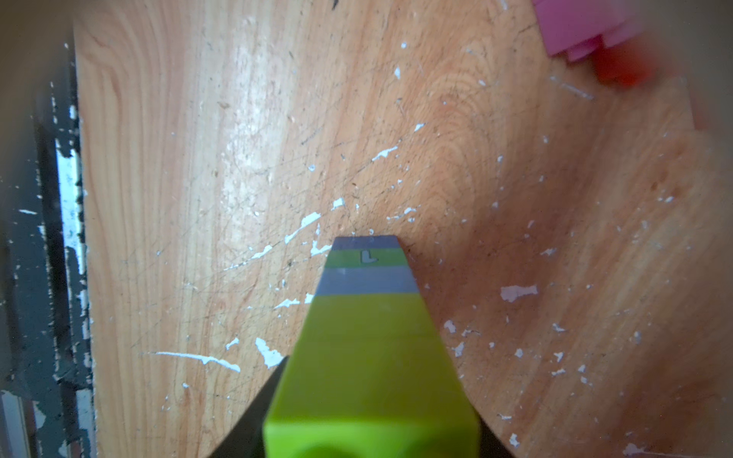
To grab the pink brick at (574,27), do I steer left or right?

The answer is right.

Compute the up-down displacement of the pink brick at (574,27) from the gripper's pointing axis in the gripper's frame. (in mm)

A correction of 105 mm up.

fingertips to the pink brick at (574,27), forward component along the gripper's pointing direction only, in mm?

48 mm.

